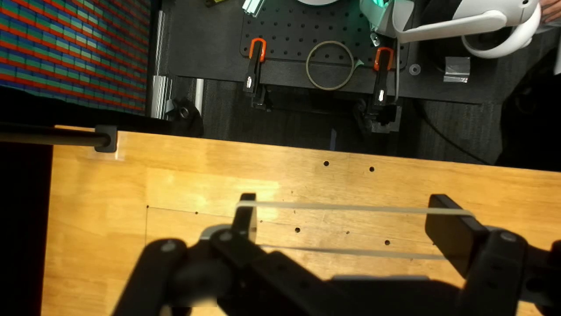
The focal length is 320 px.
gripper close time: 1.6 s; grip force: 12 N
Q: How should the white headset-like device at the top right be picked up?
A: Hold it gently by its solid white body and avoid knocking it against the bench.
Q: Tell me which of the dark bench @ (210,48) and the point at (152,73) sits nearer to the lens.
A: The dark bench @ (210,48) is in front.
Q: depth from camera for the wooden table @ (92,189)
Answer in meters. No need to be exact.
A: Maybe 0.65 meters.
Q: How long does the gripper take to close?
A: The gripper takes 1.6 s to close.
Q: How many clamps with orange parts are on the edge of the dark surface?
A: There are two of them.
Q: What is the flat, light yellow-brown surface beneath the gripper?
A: It is a wooden tabletop with a few small holes in it.
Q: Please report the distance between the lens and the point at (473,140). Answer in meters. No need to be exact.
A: Roughly 1.31 meters from the viewpoint.
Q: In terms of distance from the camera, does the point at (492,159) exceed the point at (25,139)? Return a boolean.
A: true
